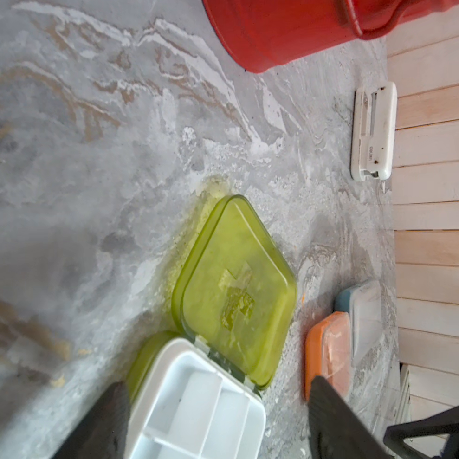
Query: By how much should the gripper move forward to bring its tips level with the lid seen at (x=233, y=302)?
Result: About 7.1 centimeters.
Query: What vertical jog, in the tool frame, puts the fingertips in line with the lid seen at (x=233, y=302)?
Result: Down by 3.1 centimeters.
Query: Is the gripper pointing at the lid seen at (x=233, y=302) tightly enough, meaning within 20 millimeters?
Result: No.
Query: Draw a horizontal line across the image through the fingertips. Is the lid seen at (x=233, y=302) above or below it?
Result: Above.
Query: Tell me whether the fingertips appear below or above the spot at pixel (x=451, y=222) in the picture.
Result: Below.
